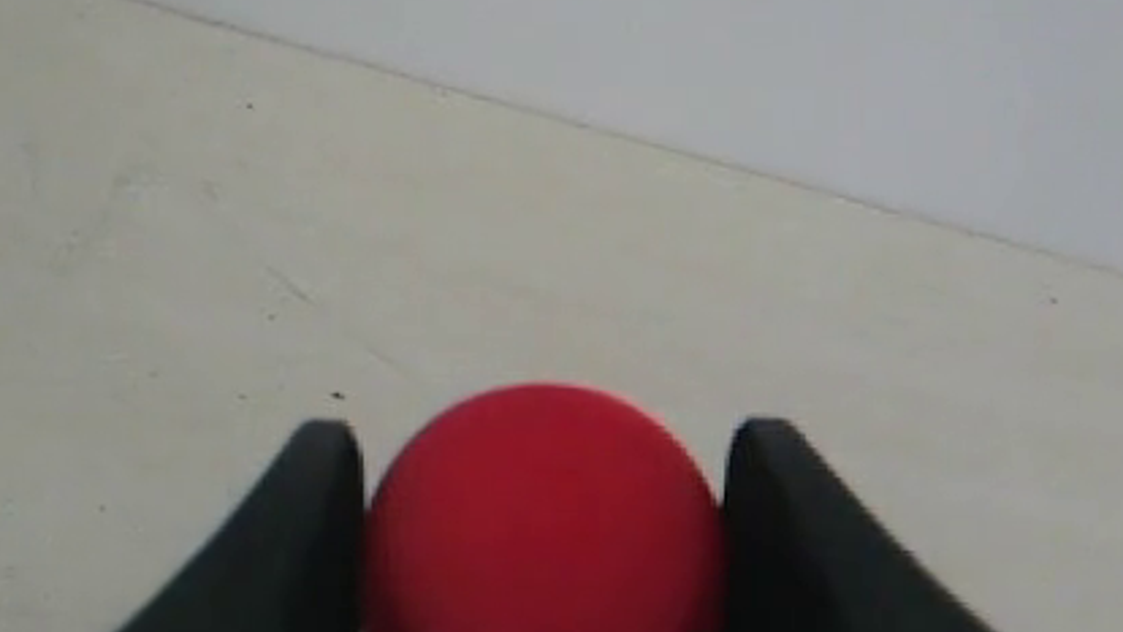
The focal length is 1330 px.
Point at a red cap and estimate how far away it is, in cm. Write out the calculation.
Pixel: (543, 584)
Edges: (364, 591), (720, 591)
Apparent span = 720 - 364 = 356 px
Physical span ≈ 2.8 cm
Distance from the camera = focal length · physical span / apparent span = 1330 · 2.8 / 356 = 10.5 cm
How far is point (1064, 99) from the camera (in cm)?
48.8
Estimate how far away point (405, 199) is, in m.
0.444
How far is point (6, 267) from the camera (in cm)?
37.1
